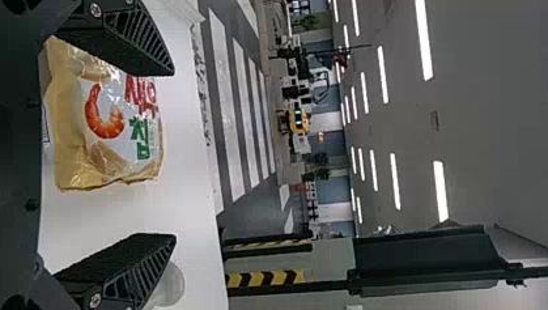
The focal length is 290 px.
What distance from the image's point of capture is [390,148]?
20.850 feet

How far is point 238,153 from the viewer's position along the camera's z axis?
372.7 centimetres

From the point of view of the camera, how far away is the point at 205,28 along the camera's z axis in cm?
303.3

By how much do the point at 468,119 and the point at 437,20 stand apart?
137.4 centimetres

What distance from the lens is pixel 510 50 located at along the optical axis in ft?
7.549

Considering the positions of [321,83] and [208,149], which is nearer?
[208,149]

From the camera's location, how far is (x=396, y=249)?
1549 millimetres

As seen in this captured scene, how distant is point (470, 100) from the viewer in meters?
2.973

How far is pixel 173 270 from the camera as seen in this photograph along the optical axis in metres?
0.393

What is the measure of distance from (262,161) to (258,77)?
5.820 feet

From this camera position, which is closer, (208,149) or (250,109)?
(208,149)

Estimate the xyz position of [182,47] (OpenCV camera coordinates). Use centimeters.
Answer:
(-21.0, -24.7, 65.3)

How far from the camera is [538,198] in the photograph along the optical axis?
7.185 feet

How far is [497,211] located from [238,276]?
2540 mm

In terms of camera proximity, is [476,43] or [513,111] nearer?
[513,111]

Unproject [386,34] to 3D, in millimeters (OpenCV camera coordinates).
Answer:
(2289, -2451, 5691)

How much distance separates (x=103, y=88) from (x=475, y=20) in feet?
11.417

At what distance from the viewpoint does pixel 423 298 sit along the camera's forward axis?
2158 mm

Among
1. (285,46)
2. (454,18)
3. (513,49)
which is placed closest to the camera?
(513,49)

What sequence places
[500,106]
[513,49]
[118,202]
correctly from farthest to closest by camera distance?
[500,106]
[513,49]
[118,202]

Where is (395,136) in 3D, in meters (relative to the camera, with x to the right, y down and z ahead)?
(2.541, -0.383, 5.873)

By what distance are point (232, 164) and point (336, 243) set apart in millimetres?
1475

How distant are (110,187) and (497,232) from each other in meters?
3.267
